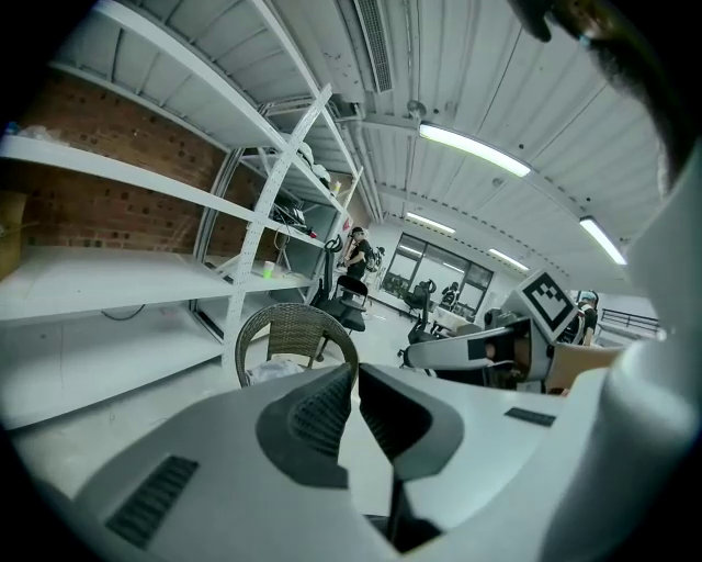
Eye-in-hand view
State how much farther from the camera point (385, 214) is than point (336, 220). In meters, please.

3.25 m.

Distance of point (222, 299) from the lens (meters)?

1.36 m.

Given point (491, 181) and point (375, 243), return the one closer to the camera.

Point (491, 181).

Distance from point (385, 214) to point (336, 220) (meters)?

3.79 m.

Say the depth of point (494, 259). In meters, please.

4.31 m.

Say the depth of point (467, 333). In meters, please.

2.27 m.

